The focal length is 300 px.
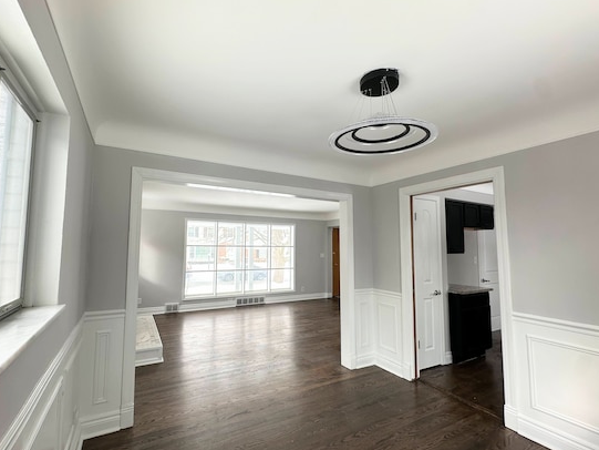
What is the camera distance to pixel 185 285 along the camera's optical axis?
6.58 metres

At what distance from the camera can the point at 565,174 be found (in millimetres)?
2296

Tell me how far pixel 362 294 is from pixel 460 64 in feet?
8.83

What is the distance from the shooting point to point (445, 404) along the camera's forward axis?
2.81 metres

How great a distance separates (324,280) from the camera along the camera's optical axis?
850 centimetres

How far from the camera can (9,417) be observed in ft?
2.74

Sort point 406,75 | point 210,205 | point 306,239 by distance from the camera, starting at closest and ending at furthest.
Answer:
point 406,75 < point 210,205 < point 306,239

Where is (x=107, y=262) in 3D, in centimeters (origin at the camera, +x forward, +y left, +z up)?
(230, 155, -30)

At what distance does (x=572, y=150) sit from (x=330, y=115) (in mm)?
1778

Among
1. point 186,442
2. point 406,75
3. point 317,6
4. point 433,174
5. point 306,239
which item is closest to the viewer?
point 317,6

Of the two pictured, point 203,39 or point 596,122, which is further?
point 596,122

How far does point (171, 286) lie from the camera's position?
6398mm

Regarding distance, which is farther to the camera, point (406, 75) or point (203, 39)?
point (406, 75)

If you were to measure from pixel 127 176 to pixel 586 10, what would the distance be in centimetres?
293

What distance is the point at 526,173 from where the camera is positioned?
8.19 feet

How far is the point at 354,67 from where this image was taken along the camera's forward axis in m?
1.68

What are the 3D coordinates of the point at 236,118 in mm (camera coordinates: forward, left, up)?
(2303, 504, 839)

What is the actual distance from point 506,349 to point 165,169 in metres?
3.32

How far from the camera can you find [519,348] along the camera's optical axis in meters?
2.49

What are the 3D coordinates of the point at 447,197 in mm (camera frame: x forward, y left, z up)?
(4045, -1960, 358)

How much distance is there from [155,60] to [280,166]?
69.4 inches

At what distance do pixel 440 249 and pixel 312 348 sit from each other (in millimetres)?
2192

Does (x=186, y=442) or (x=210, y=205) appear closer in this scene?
(x=186, y=442)
